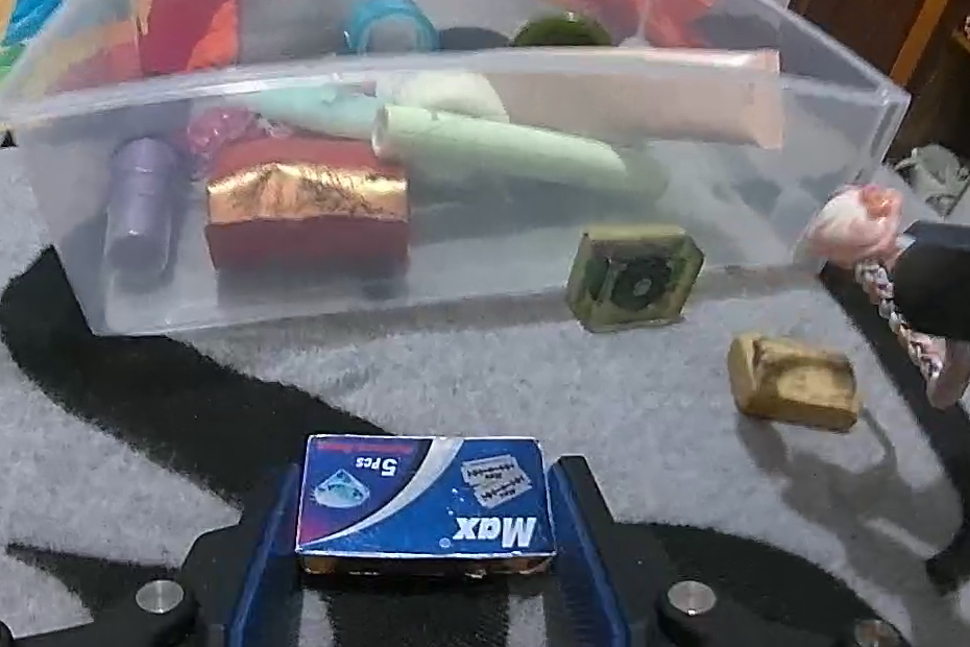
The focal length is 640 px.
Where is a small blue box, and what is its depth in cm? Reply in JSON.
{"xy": [426, 508], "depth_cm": 11.8}
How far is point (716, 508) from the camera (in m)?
0.138
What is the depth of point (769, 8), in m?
0.209
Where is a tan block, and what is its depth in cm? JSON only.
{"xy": [794, 378], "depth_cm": 15.7}
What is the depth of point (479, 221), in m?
0.160
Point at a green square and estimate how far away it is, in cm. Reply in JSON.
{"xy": [634, 279], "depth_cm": 17.4}
